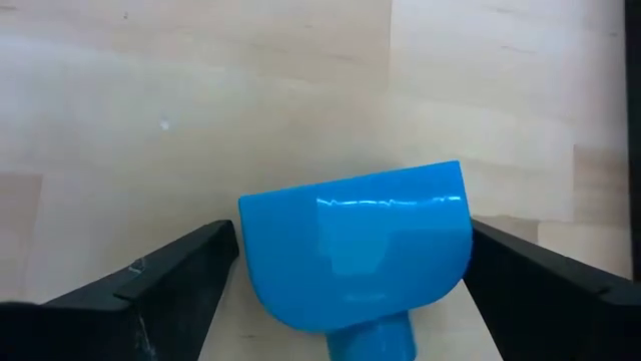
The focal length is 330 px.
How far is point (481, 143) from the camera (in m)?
0.130
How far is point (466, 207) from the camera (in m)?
0.088
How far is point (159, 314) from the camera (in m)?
0.063
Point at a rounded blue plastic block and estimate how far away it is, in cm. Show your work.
Location: (356, 241)
Edge pixels: (255, 290), (471, 253)
Apparent span = sqrt((471 - 255)^2 + (290 - 253)^2) = 219 px
Actual span: about 5.8 cm
Depth = focal length * actual span / apparent span = 330 * 5.8 / 219 = 8.7 cm
